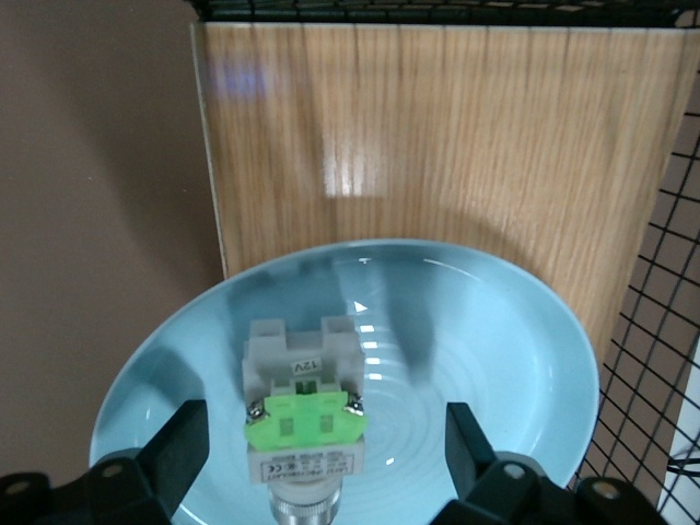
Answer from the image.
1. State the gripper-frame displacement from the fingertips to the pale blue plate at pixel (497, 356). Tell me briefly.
Go 6.5 cm right, 2.8 cm up and 0.0 cm back.
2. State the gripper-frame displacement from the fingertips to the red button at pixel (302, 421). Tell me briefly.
Go 0.5 cm left, 2.0 cm up and 3.7 cm back.
